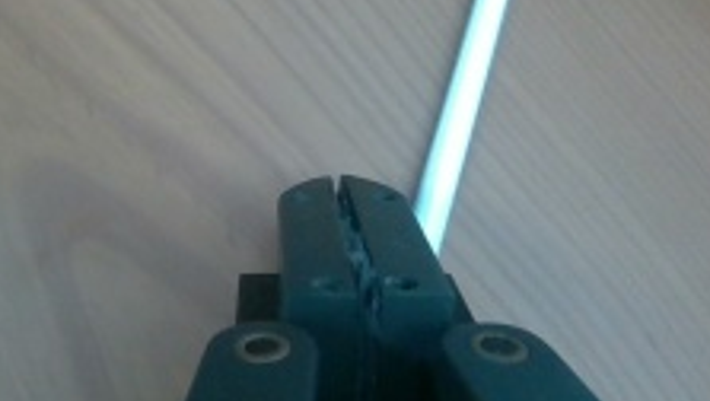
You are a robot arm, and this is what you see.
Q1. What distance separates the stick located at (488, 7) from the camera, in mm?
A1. Depth: 122 mm.

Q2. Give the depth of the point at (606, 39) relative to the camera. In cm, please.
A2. Depth: 12.3 cm.

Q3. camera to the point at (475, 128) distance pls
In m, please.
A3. I'd say 0.118 m.

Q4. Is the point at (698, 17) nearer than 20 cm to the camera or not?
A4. Yes

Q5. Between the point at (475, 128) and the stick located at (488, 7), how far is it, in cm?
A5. Close to 2.2 cm.

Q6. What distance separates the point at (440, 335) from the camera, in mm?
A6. Maybe 77 mm.

